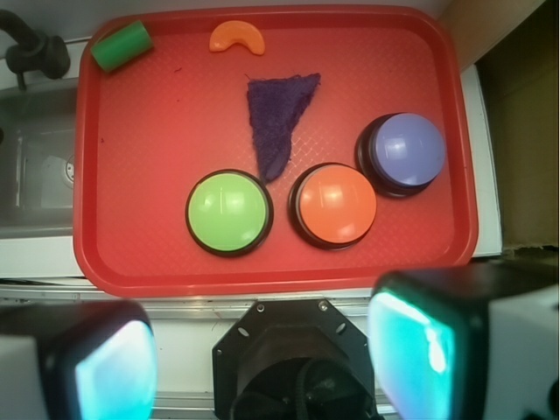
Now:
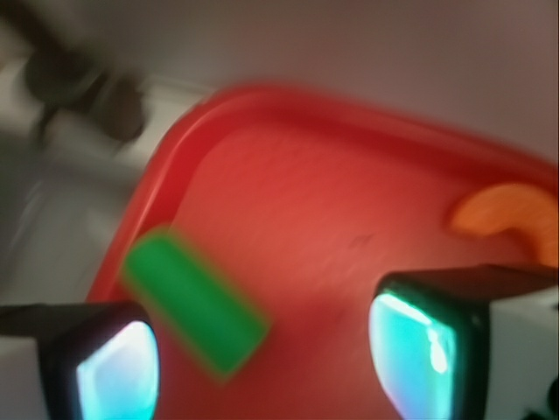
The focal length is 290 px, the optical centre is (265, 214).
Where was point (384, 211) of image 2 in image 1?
[189, 45]
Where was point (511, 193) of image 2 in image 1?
[241, 18]
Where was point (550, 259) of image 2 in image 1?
[266, 40]
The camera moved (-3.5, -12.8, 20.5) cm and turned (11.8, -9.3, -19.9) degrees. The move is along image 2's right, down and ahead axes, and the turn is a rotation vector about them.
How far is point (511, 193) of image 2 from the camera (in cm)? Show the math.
Same point in image 1: (241, 18)
Lens distortion: too large to triangulate
Depth by eye ≈ 13.8 cm
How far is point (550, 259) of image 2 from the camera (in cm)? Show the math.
Same point in image 1: (266, 40)
Lens distortion: too large to triangulate
Depth by eye ≈ 12.8 cm
